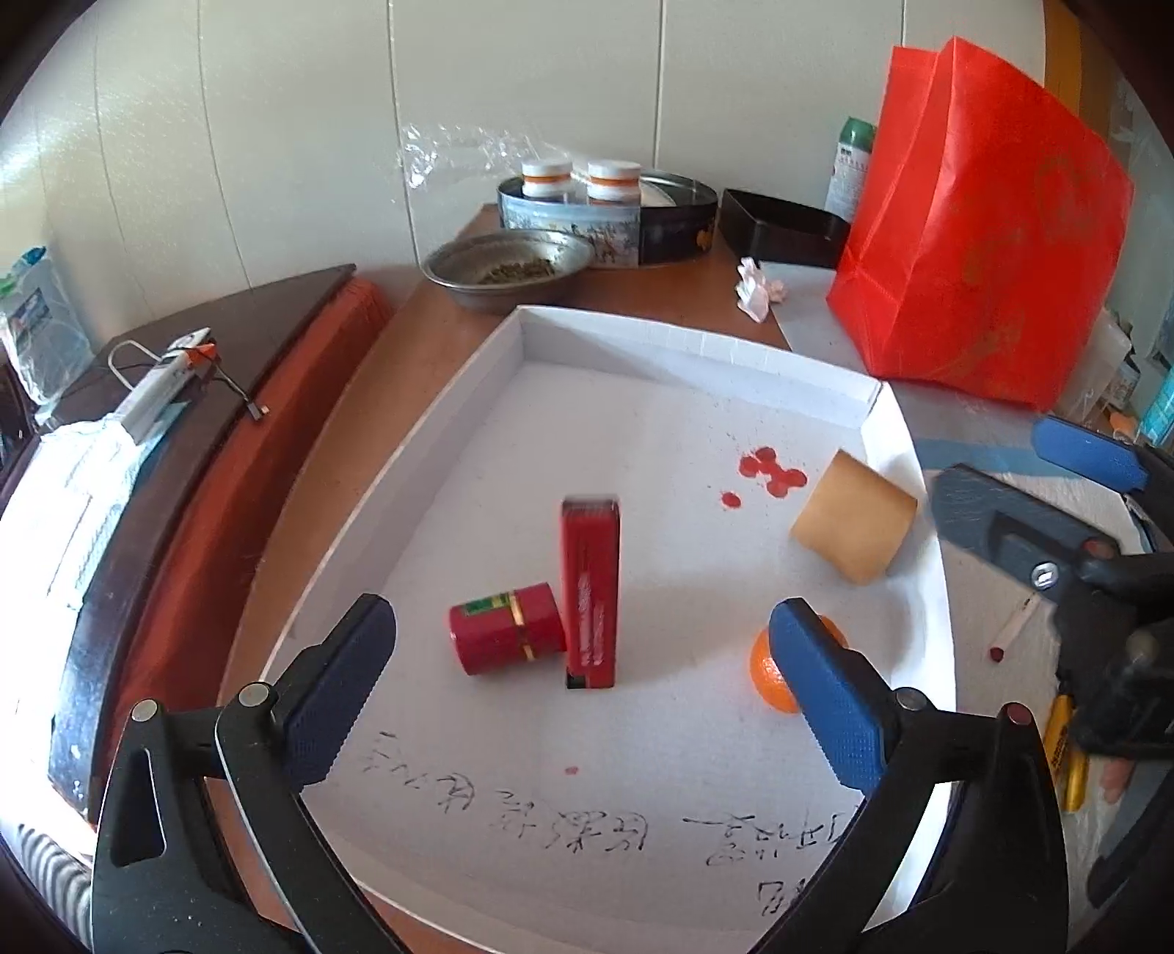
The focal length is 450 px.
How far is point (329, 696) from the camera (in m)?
0.072
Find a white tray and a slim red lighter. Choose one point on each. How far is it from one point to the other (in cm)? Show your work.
White tray: at (654, 813), depth ≈ 13.2 cm
Slim red lighter: at (585, 630), depth ≈ 14.7 cm
Difference across the image ≈ 7.6 cm
Depth difference = 14.7 - 13.2 = 1.5 cm
Total distance = sqrt(difference across the image^2 + depth difference^2) = sqrt(7.6^2 + 1.5^2) = 7.7 cm
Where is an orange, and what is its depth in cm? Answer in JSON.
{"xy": [768, 680], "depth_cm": 14.6}
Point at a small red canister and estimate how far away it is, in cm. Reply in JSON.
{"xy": [495, 630], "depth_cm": 15.3}
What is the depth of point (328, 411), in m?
0.537
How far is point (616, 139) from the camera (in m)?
0.524
